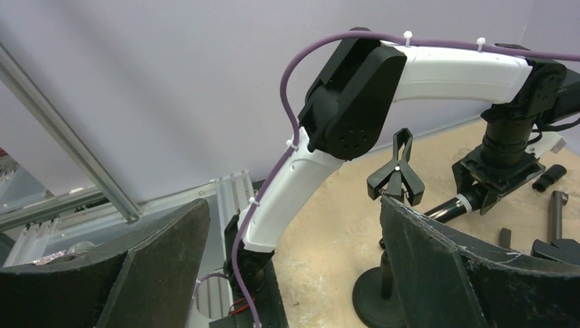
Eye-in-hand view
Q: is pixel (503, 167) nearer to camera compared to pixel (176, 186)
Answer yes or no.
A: Yes.
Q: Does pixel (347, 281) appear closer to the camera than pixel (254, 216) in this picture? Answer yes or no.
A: No.
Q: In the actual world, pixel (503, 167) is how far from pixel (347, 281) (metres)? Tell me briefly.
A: About 0.321 m, straight-line.
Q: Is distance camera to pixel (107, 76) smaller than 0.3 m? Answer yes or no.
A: No.
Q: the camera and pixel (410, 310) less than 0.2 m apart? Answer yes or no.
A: Yes.
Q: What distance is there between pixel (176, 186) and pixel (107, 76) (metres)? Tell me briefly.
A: Around 0.300 m.
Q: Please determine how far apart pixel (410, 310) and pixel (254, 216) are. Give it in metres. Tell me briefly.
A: Around 0.327 m.
